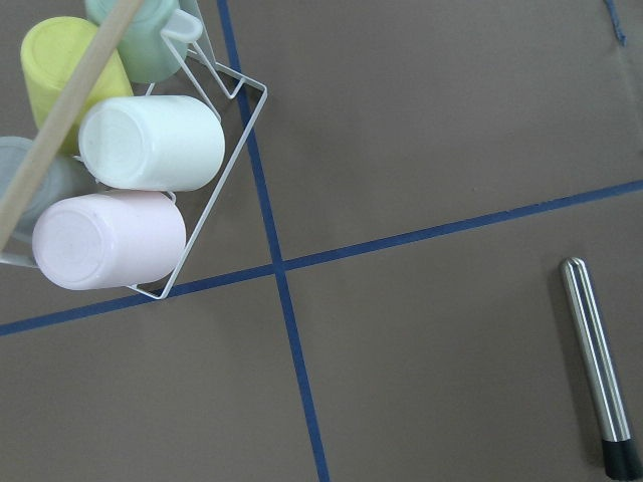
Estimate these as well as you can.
Determine the physical width of the cup at (153, 143). Reply in plain English. Answer: The width across the cup at (153, 143) works out to 6 cm.
wondering how long the cup at (153, 143) is
Reply in plain English. Answer: Measured end to end, the cup at (153, 143) is approximately 10 cm.
